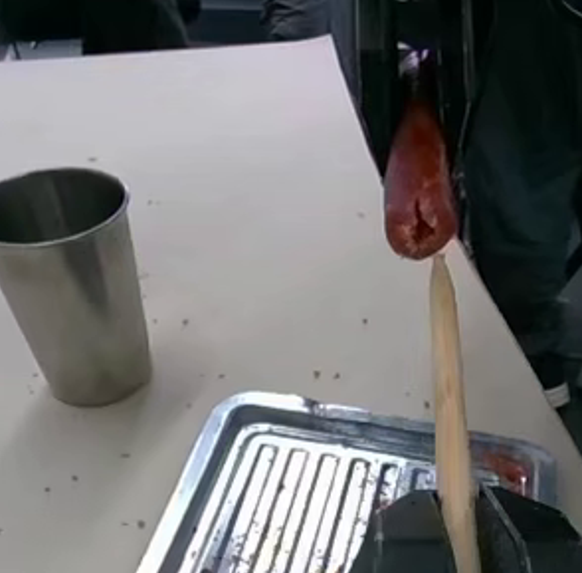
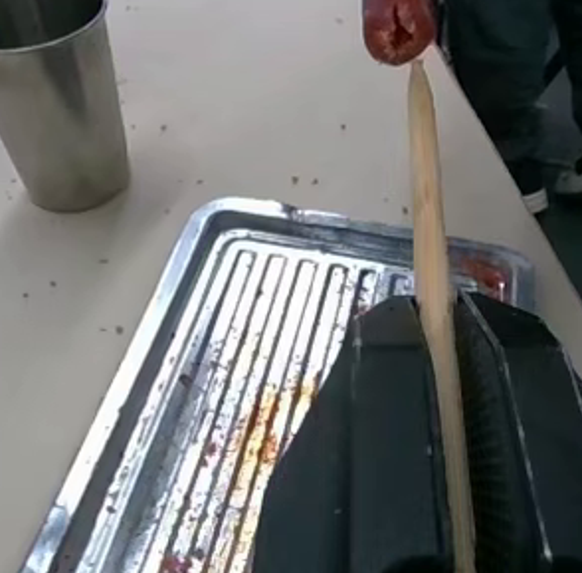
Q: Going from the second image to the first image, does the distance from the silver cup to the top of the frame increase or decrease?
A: increase
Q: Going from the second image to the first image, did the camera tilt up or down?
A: up
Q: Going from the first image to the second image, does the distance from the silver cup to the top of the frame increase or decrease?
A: decrease
